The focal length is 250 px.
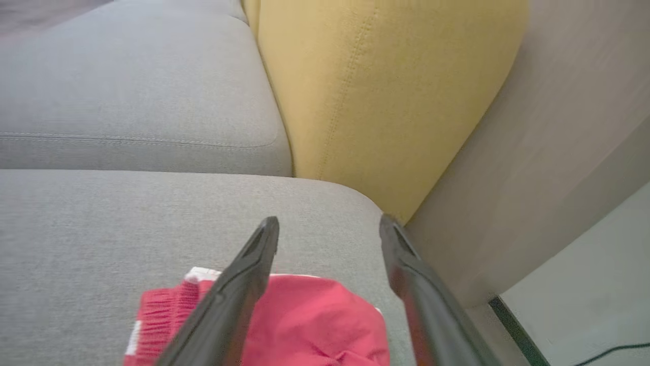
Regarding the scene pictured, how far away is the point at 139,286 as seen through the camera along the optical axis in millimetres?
180

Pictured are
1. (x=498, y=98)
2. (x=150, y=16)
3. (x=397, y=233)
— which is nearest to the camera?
(x=397, y=233)

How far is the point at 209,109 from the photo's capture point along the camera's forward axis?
453 millimetres

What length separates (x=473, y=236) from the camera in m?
0.487

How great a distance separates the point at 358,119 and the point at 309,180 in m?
0.124

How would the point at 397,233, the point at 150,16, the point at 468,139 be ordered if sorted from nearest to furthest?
the point at 397,233 → the point at 468,139 → the point at 150,16

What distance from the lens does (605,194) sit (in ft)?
1.192

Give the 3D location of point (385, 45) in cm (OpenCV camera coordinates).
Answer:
(7.8, -20.5, 32.0)

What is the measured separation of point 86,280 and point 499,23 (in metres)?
0.534

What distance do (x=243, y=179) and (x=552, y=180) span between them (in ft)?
1.493

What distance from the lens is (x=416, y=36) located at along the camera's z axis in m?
0.314

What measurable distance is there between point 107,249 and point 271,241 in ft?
0.601

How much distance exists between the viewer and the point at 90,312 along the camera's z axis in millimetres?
158

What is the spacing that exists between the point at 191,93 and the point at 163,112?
3.43 inches

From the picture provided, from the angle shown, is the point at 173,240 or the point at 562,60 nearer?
the point at 173,240

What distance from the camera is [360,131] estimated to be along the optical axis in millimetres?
396

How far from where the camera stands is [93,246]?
19.4 cm

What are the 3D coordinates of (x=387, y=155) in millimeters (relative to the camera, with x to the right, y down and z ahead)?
(107, -84, 432)

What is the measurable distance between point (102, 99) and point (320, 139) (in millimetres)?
357

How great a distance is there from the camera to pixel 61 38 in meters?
0.537

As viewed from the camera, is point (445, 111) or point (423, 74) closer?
point (423, 74)

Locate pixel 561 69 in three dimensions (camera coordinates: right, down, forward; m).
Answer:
(0.355, -0.201, 0.356)

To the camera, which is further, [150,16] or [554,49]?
[150,16]
